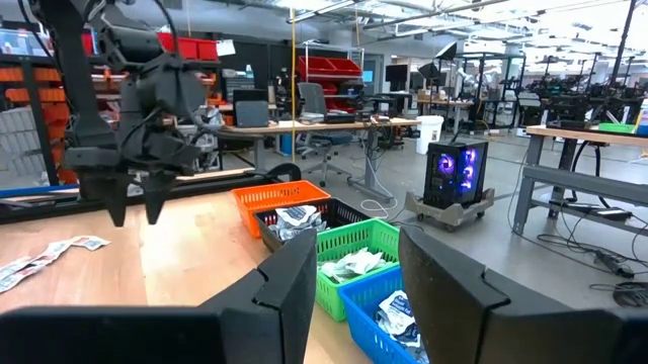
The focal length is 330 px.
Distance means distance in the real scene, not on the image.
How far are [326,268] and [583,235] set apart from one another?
8.557 feet

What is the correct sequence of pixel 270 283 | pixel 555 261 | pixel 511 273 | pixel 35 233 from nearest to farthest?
pixel 270 283 → pixel 35 233 → pixel 511 273 → pixel 555 261

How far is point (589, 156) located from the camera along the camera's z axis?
2661mm

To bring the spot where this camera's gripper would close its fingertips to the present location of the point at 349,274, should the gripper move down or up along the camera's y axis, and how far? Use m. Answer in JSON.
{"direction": "down", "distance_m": 0.090}

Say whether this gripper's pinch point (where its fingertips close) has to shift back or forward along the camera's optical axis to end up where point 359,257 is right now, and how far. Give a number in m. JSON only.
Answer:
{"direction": "forward", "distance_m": 0.310}

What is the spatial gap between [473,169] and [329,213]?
209.4cm

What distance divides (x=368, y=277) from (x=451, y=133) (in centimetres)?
496.1

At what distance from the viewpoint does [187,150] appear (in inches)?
17.47

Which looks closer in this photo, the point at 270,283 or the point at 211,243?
the point at 270,283

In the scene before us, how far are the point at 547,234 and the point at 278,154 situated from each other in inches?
112.57

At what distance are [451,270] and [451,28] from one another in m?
5.593

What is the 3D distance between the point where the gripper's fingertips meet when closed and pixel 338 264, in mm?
310

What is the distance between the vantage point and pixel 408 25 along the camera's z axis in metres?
4.788

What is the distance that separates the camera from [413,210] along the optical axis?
2457 mm

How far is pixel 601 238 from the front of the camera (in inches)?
87.41

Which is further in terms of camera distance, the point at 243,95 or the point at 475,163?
the point at 475,163

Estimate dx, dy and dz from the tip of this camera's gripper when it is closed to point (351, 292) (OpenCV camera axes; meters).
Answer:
(0.015, 0.088, 0.211)

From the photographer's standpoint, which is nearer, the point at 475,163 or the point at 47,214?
the point at 47,214

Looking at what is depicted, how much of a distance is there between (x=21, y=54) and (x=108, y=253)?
7.258 feet

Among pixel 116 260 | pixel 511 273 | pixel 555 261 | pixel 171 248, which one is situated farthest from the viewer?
pixel 555 261

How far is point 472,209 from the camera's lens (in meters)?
2.360

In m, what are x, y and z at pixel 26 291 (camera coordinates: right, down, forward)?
(-0.359, 0.130, 0.391)

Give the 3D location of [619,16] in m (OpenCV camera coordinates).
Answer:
(3.831, -2.178, 4.249)

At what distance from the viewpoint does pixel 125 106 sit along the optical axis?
17.61 inches

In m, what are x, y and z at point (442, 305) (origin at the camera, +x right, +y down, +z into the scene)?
(0.027, 0.028, 0.074)

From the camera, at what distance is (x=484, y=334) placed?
0.193ft

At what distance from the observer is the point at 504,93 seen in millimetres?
4569
